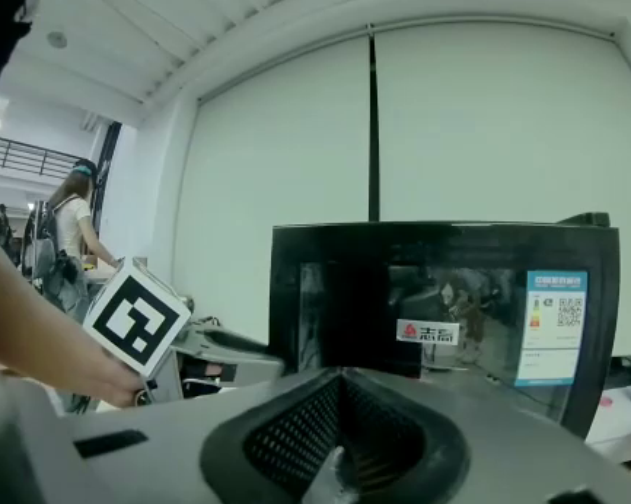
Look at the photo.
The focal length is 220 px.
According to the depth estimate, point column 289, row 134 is 126cm from the camera.
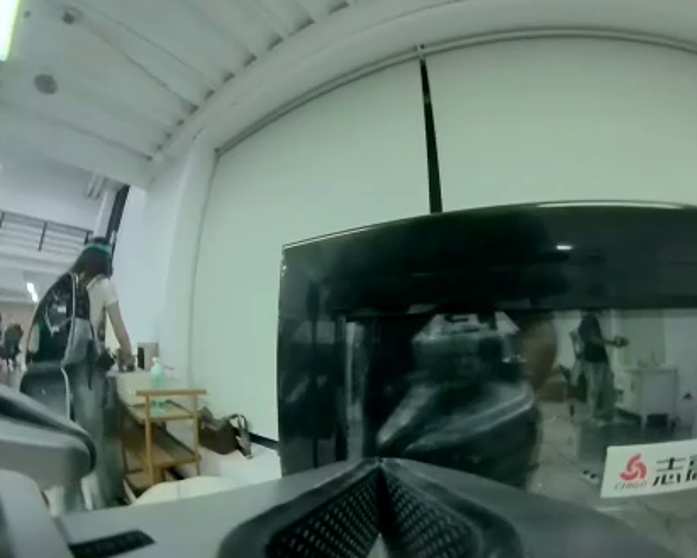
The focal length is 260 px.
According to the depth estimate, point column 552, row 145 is 77cm from the camera.
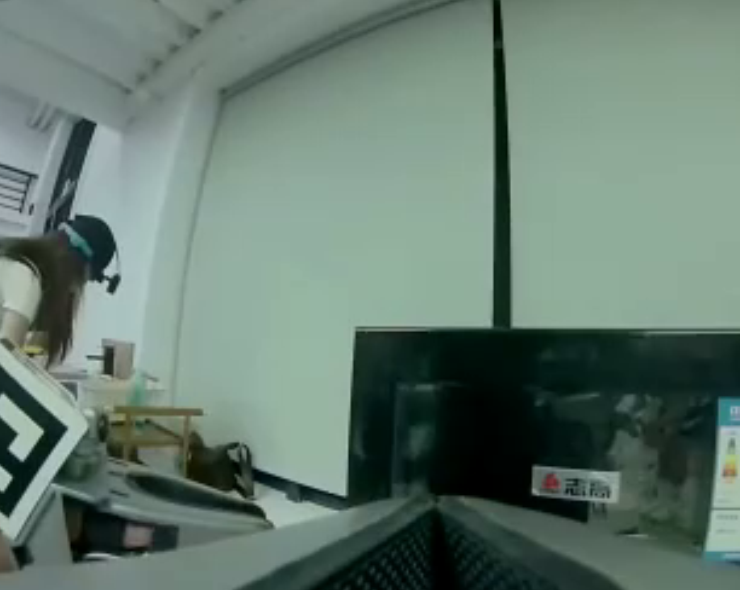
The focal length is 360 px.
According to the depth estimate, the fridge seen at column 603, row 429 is 18cm from the camera.
